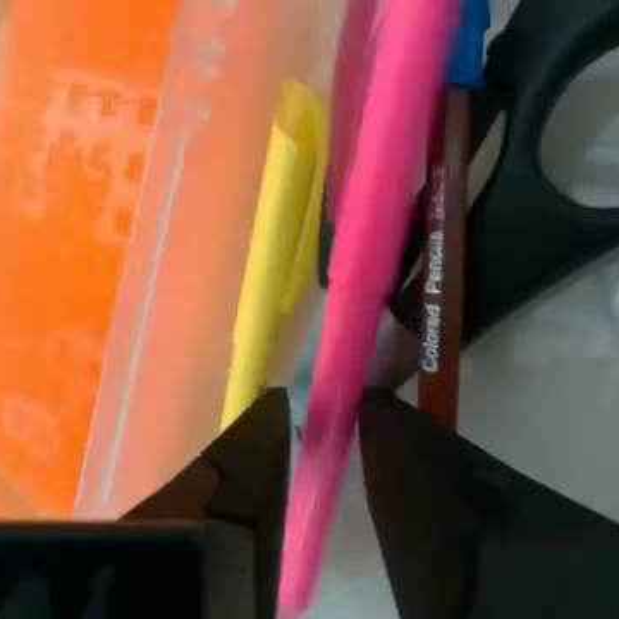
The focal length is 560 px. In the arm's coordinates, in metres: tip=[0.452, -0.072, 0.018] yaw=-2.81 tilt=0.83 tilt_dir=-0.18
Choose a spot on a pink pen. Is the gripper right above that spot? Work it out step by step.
Pink pen: at (416, 31)
Spot straight below the gripper: (322, 406)
Error right in the image ≈ 0.025 m
Error up in the image ≈ 0.061 m
Image right, in the arm's axes = (cos(yaw), sin(yaw)) = (cos(-2.81), sin(-2.81)) = (-0.946, -0.326)
Image up, in the arm's axes = (-sin(yaw), cos(yaw)) = (0.326, -0.946)
Move = error right × image right + error up × image up = 0.025 × (-0.946, -0.326) + 0.061 × (0.326, -0.946) = (-0.004, -0.066) m
Target = tip + move = (0.452, -0.072) + (-0.004, -0.066) = (0.448, -0.138) m
Distance to move = √((-0.004)² + (-0.066)²) = 0.066 m
Lined up (within 0.02 m)? 0.066 ≥ 0.02, so no
